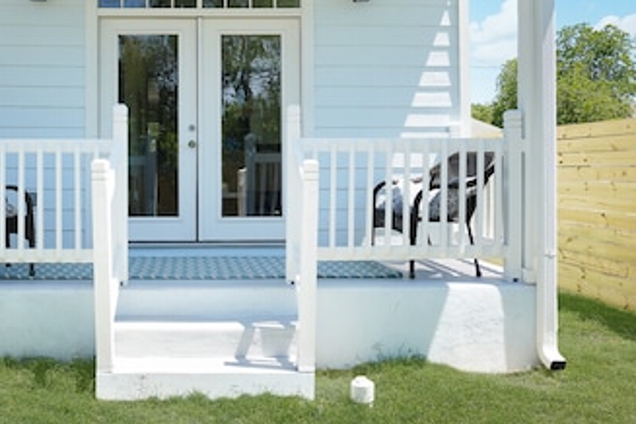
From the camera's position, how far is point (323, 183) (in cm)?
558

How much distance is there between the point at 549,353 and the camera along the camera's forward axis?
421 cm

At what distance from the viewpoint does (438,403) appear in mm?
3510

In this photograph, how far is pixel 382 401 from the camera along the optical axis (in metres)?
3.49

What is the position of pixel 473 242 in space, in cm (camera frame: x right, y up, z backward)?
(88, -17, -443)

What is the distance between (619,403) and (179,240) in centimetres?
323

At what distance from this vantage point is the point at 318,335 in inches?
158

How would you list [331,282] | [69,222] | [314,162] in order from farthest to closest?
[69,222]
[331,282]
[314,162]

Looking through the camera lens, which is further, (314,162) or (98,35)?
(98,35)

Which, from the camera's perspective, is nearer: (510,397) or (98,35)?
(510,397)

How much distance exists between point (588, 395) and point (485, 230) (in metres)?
1.12

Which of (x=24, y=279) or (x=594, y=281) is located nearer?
(x=24, y=279)

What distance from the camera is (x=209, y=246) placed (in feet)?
18.4

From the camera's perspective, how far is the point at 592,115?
34.7m

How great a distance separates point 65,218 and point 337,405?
113 inches

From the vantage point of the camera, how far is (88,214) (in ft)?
17.6

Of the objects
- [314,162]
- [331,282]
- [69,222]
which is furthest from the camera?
[69,222]

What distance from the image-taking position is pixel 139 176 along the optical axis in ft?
18.3

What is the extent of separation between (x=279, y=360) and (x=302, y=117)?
2468 millimetres

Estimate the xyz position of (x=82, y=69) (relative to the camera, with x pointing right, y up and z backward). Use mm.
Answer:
(-1829, 1112, -5326)

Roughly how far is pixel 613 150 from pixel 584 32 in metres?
40.0

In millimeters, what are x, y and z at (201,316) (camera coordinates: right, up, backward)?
(-660, -580, -4004)

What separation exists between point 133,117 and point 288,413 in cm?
311
